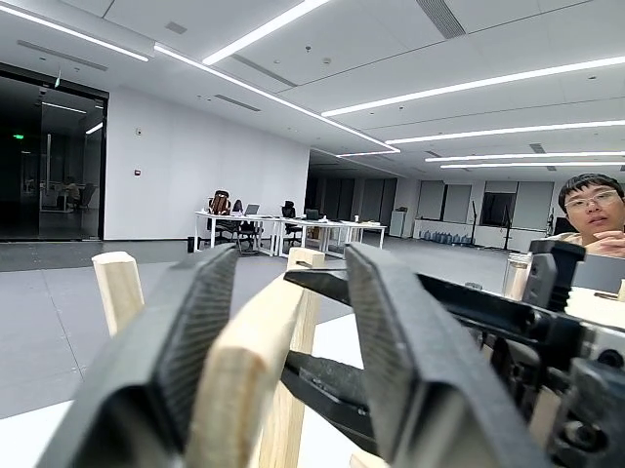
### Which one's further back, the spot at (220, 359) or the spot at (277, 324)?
The spot at (277, 324).

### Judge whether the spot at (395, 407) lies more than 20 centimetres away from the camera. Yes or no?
No.

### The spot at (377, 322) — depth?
Approximately 7.8 centimetres.

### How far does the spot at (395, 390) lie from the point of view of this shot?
Approximately 7.2 centimetres.

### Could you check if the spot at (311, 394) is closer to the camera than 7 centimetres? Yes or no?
No.

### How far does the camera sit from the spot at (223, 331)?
Approximately 8.8 centimetres.

